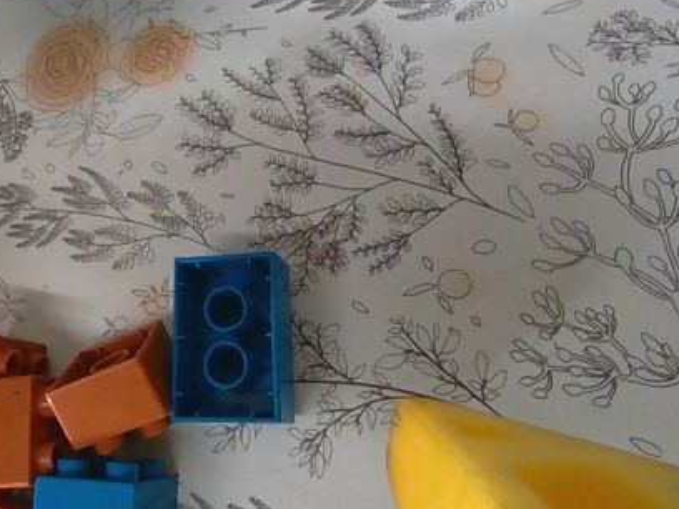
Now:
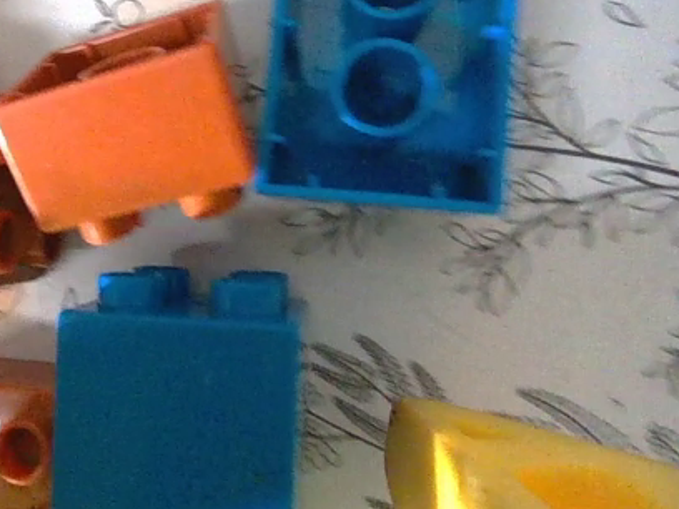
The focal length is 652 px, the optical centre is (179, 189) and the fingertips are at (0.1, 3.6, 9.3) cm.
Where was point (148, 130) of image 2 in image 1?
[118, 397]
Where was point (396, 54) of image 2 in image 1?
[230, 348]
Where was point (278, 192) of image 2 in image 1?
[182, 420]
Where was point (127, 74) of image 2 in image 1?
[104, 373]
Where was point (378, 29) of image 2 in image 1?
[221, 336]
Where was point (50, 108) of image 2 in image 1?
[74, 390]
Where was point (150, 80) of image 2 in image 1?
[114, 375]
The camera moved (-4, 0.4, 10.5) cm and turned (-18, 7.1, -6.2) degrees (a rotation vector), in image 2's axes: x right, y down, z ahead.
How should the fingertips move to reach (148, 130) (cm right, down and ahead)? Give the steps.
Same point in image 1: (118, 397)
Lens distortion: small
Without the rotation = (118, 397) rotated by (18, -7.1, 6.2) degrees = (29, 176)
Disparity in x = 29 - 148 = -119 px
Pixels from centre = 29 - 179 = -150 px
Depth = (focal length · move right - pixels from centre · move ahead) / disparity = (652 · (-4) - (-150) · 10.5) / (-119) = (-2608 - (-1575)) / (-119) = -1033 / (-119) = 8.7 cm
Right of the camera = (x - centre x) · depth / focal length = (148 - 179) · 8.7 / 652 = -0.4 cm
Down from the camera = (y - centre y) · depth / focal length = (130 - 189) · 8.7 / 652 = -0.8 cm
Offset = (right, down, depth) - fingertips = (-0.4, -0.8, 8.7) - (0.1, 3.6, 9.3) = (-0.5, -4.4, -0.6) cm
Between the fingers? no
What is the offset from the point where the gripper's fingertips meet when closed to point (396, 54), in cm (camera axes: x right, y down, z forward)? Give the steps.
Same point in image 1: (230, 348)
Lens distortion: small
Without the rotation = (230, 348) rotated by (18, -7.1, 6.2) degrees = (142, 140)
Disparity in x = 142 - 396 = -254 px
Pixels from centre = 142 - 179 = -37 px
Depth = (focal length · move right - pixels from centre · move ahead) / disparity = (652 · (-4) - (-37) · 10.5) / (-254) = (-2608 - (-388.5)) / (-254) = -2219.5 / (-254) = 8.7 cm
Right of the camera = (x - centre x) · depth / focal length = (396 - 179) · 8.7 / 652 = 2.9 cm
Down from the camera = (y - centre y) · depth / focal length = (54 - 189) · 8.7 / 652 = -1.8 cm
Offset = (right, down, depth) - fingertips = (2.9, -1.8, 8.7) - (0.1, 3.6, 9.3) = (2.8, -5.4, -0.6) cm
Between the fingers? no
